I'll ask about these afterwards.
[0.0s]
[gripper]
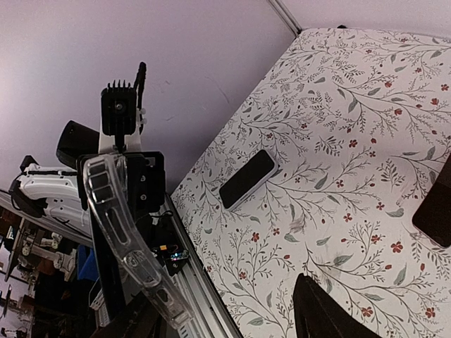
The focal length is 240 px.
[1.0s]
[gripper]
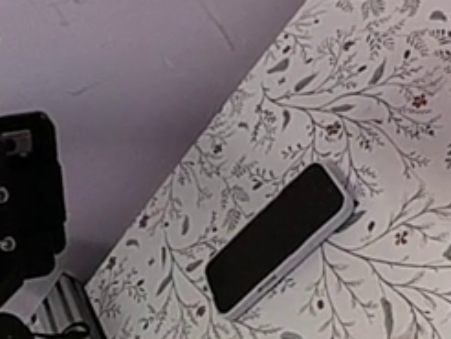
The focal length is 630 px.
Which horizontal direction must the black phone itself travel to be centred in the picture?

left

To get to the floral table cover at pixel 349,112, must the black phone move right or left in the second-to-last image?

right

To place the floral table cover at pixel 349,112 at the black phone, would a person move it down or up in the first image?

down

